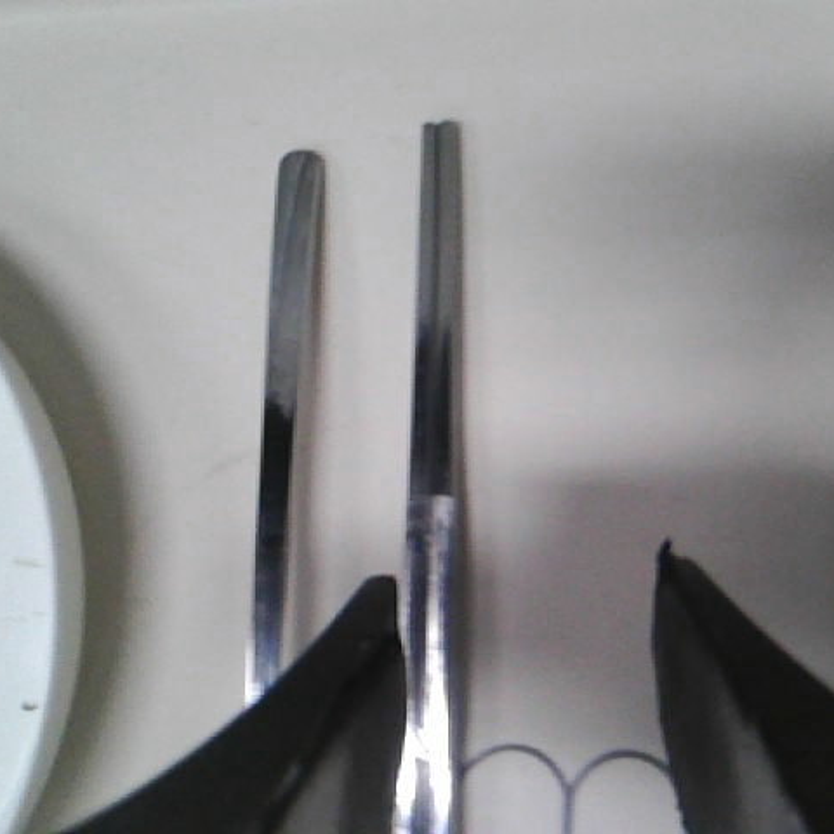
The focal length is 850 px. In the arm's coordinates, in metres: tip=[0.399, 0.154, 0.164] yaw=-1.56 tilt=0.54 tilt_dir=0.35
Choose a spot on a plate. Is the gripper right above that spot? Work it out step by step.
Plate: at (19, 516)
Spot straight below the gripper: (585, 599)
Gap right in the picture ≈ -0.119 m
Gap up in the picture ≈ 0.019 m
Picture right, in the arm's axes = (cos(yaw), sin(yaw)) = (cos(-1.56), sin(-1.56)) = (0.011, -1.000)
Picture up, in the arm's axes = (-sin(yaw), cos(yaw)) = (1.000, 0.011)
Move = gap right * picture right + gap up * picture up = -0.119 * (0.011, -1.000) + 0.019 * (1.000, 0.011) = (0.018, 0.119) m
New position = tip + move = (0.399, 0.154) + (0.018, 0.119) = (0.417, 0.273) m
Distance to move = sqrt(0.018^2 + 0.119^2) = 0.120 m
Lined up (within 0.02 m)? 0.120 >= 0.02, so no
